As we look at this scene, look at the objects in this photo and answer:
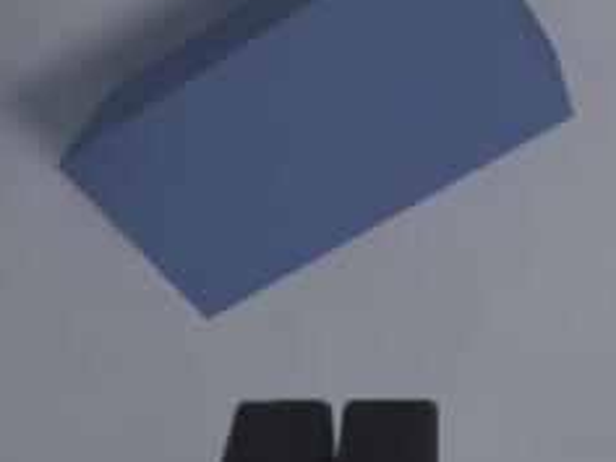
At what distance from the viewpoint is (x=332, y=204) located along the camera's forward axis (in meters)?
0.193

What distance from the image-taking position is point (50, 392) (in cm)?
27.5

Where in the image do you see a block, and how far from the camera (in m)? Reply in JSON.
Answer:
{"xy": [324, 105], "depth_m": 0.182}

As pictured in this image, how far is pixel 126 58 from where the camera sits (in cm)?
22.0

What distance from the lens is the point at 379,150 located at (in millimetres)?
185
